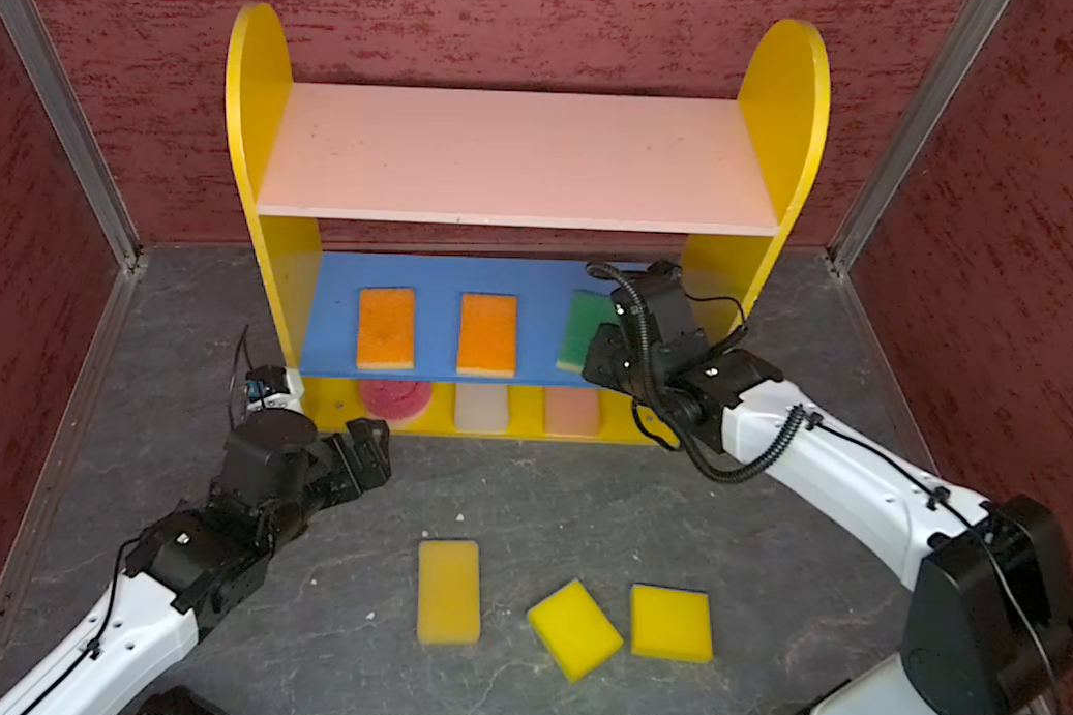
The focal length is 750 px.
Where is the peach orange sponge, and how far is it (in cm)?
(567, 411), 100.1 cm
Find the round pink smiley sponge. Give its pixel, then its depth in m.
(396, 399), 0.998 m
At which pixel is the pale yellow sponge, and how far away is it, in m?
(448, 575), 0.879 m
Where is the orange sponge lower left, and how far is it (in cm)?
(485, 323), 93.7 cm
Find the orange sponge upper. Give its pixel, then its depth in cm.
(386, 318), 93.9 cm
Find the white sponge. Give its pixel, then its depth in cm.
(480, 408), 99.6 cm
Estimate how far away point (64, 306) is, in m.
1.09
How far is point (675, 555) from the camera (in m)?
0.91
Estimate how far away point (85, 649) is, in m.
0.48
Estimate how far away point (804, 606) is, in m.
0.87
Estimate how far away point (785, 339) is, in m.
1.14
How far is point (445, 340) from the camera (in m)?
0.92
